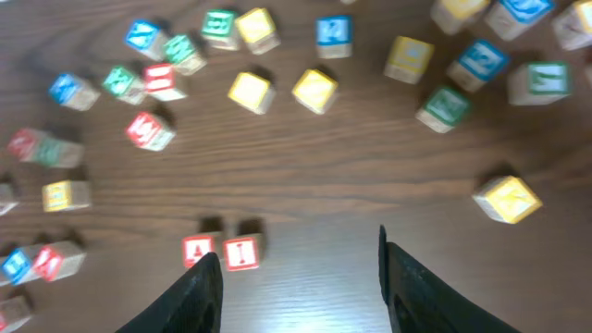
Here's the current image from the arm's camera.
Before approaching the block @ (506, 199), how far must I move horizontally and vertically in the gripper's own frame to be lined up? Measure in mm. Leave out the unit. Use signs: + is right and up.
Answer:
[184, -63]
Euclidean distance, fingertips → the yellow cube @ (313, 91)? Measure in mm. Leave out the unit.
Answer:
229
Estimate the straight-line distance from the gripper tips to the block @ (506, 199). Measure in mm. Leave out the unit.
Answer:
247
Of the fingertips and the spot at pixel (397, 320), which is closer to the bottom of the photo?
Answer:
the spot at pixel (397, 320)
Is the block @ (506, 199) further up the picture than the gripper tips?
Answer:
yes
